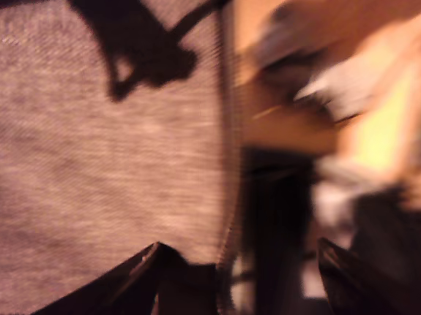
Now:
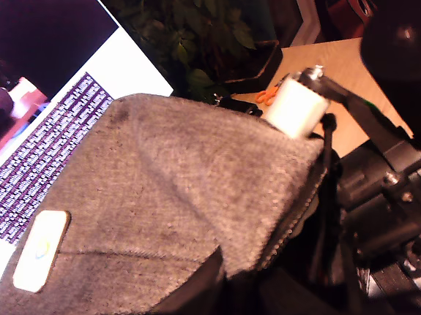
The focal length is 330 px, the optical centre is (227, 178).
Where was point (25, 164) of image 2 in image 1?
out of view
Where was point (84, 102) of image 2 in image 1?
out of view
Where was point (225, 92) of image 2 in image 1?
out of view
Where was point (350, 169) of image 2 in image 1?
moved
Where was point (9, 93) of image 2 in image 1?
out of view
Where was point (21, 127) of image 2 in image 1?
out of view
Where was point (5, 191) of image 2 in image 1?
out of view
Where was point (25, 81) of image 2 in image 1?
out of view
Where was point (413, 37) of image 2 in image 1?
out of view
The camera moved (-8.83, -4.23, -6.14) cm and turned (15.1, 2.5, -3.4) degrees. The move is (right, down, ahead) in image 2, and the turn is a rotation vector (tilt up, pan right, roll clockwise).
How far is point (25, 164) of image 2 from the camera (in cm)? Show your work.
Same point in image 1: out of view, so can't triangulate
Depth: about 47.8 cm
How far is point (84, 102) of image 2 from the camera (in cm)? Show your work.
Same point in image 1: out of view, so can't triangulate
Depth: about 52.6 cm
